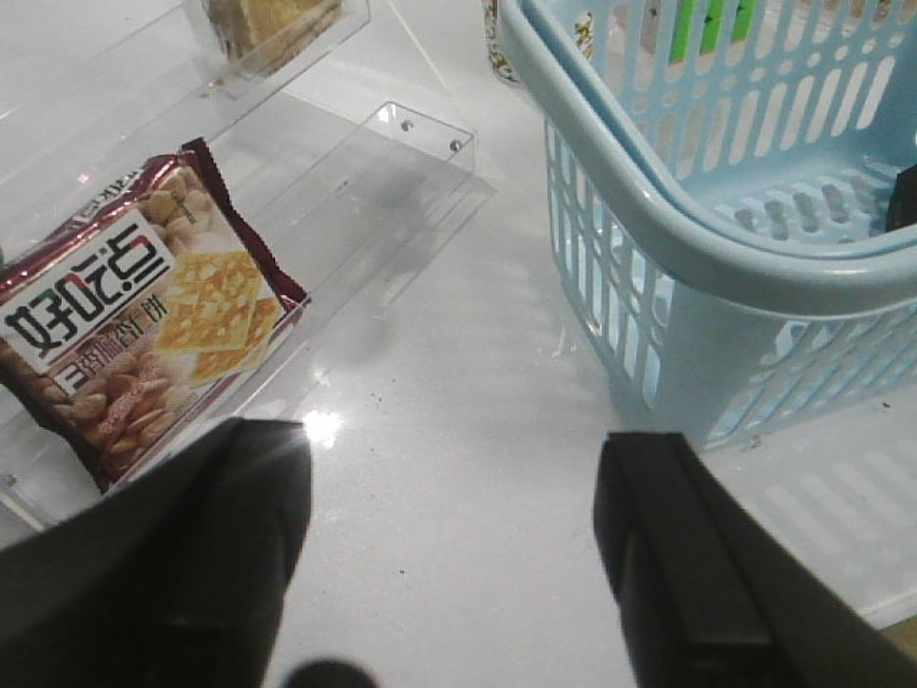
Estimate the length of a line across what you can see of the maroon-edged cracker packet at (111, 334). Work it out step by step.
Actual span ≈ 13.6 cm
Edge pixels: (23, 403), (249, 227)
Apparent span = √((249 - 23)² + (403 - 227)²) = 286 px
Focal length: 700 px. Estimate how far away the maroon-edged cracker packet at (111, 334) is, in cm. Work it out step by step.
Depth = focal length × actual span / apparent span = 700 × 13.6 / 286 = 33.3 cm
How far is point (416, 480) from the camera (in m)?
0.373
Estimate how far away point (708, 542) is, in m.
0.085
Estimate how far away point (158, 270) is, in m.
0.343
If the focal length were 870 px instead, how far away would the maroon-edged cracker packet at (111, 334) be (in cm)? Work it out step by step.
Depth = focal length × actual span / apparent span = 870 × 13.6 / 286 = 41.4 cm
